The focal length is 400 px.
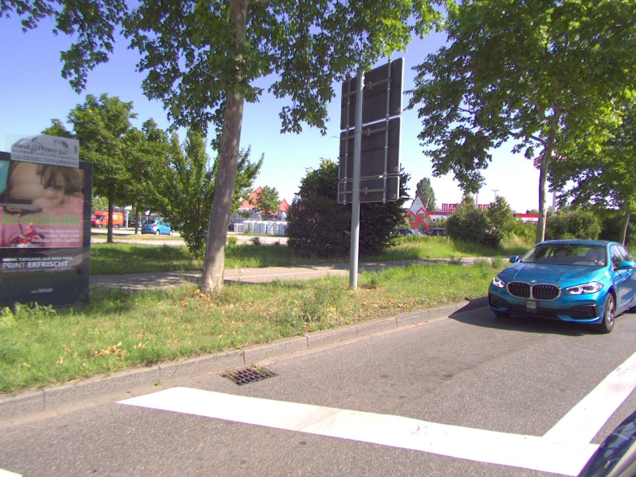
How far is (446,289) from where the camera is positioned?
9558 mm

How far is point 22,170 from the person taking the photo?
6.01m

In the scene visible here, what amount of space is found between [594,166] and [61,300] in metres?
29.4

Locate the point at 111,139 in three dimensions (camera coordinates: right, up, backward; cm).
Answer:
(-949, 439, -1803)

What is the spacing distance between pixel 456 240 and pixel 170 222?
21.4m

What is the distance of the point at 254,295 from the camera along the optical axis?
7604mm

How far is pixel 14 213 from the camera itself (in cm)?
598

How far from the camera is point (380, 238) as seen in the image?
20123mm

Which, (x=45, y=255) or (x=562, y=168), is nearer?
(x=45, y=255)

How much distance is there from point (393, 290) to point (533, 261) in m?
2.81

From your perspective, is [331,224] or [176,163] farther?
[331,224]

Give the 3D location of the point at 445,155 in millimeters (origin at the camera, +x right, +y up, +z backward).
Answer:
(5394, 3401, -17352)

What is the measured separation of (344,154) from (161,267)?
659 cm

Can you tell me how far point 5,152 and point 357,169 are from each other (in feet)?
21.1

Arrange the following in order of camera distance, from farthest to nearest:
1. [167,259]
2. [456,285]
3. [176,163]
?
1. [167,259]
2. [176,163]
3. [456,285]

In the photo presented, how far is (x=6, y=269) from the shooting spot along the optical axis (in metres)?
5.91

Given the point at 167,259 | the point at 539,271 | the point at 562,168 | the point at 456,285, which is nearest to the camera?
the point at 539,271

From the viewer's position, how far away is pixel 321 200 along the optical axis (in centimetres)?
1841

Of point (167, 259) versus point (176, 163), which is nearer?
point (176, 163)

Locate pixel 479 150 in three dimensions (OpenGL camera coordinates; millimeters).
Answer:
(7637, 4035, -19446)

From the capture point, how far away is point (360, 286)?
9640mm

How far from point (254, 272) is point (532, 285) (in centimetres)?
804

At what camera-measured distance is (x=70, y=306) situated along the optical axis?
19.1 ft
